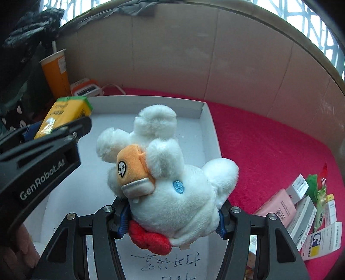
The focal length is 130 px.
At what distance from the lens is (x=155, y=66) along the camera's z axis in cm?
28.9

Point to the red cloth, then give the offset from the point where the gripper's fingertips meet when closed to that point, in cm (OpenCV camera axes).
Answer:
[269, 140], offset (22.9, -5.6, 11.5)

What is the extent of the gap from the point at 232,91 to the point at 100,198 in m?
0.36

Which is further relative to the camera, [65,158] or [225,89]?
[225,89]

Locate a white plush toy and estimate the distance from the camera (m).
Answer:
[172, 183], 0.072 m

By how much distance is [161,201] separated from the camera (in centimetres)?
6.8

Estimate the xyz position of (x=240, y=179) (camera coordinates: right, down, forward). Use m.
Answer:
(0.109, 0.048, 0.184)

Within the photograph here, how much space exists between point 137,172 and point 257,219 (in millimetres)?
83

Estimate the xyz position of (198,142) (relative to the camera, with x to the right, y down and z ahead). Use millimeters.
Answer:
(47, -11, 224)

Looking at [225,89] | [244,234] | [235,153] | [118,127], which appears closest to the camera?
[244,234]

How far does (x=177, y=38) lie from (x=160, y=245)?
34.7cm

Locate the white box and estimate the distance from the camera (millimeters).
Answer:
(207, 120), 218 millimeters

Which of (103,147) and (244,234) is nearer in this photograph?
(244,234)

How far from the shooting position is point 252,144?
0.765ft

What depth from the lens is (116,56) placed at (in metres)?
0.28

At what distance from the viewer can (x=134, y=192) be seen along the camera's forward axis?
0.07 metres

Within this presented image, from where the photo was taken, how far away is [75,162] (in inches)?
2.52

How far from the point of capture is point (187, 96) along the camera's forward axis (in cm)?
33.3

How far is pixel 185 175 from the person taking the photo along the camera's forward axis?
0.243ft

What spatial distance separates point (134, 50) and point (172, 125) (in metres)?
0.31
